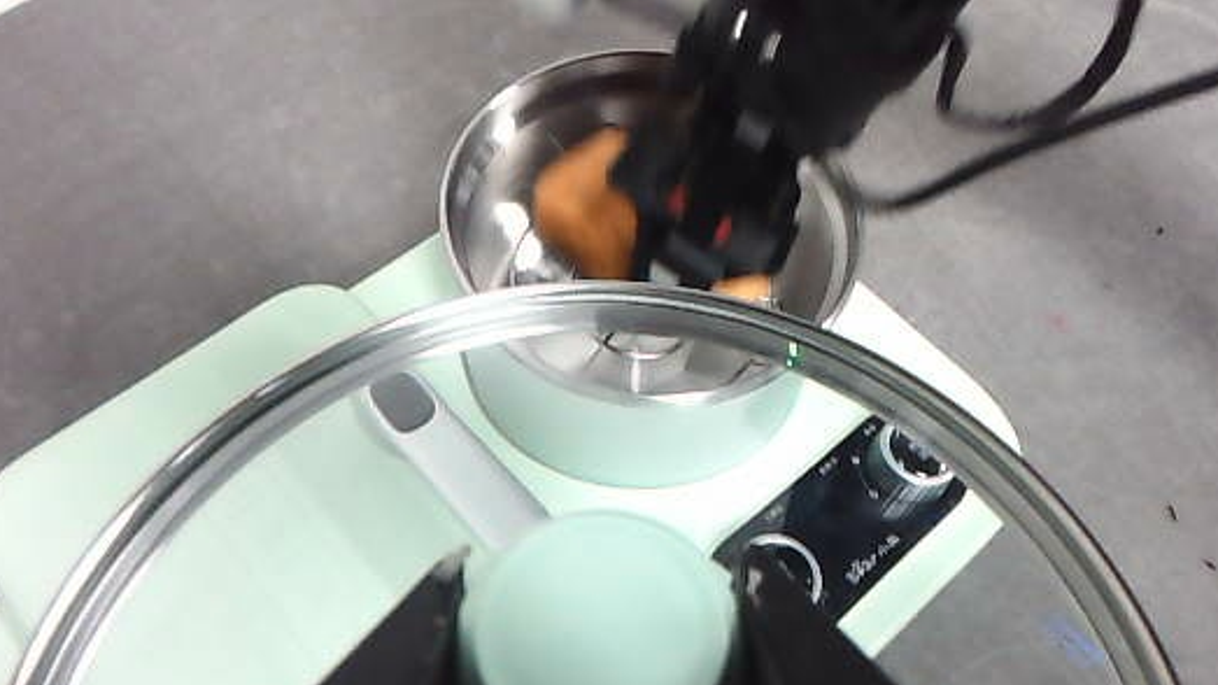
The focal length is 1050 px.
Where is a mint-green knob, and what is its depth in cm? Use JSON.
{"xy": [599, 625], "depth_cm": 10.6}
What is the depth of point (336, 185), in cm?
56.5
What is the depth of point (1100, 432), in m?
0.513
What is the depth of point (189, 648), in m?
0.358
